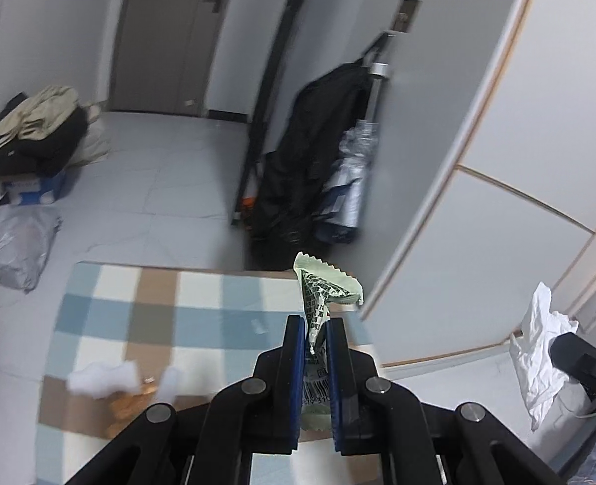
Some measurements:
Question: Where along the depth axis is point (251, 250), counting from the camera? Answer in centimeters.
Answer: 69.0cm.

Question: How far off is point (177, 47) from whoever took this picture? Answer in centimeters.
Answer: 185.8cm.

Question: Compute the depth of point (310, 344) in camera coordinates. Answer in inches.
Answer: 4.5in.

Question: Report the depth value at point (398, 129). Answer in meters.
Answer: 0.460m.

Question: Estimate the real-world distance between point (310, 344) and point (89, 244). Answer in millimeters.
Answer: 1132mm.

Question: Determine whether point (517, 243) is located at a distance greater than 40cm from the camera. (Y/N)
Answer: Y.

